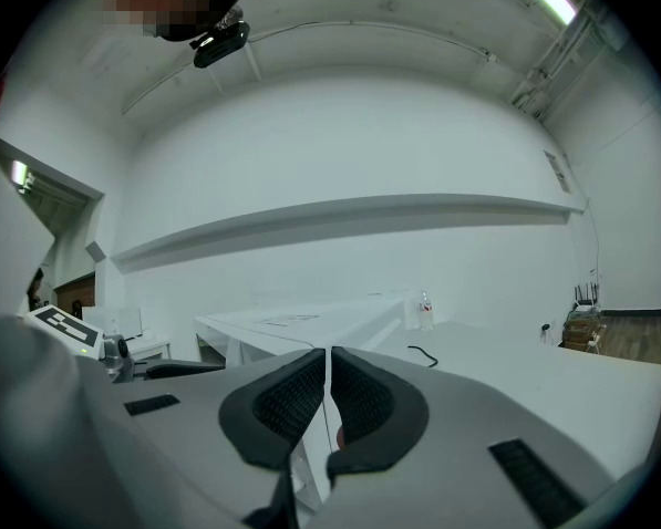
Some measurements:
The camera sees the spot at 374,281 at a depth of 86 cm.
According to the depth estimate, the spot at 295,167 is 83 cm from the camera.
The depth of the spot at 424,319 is 78 cm.
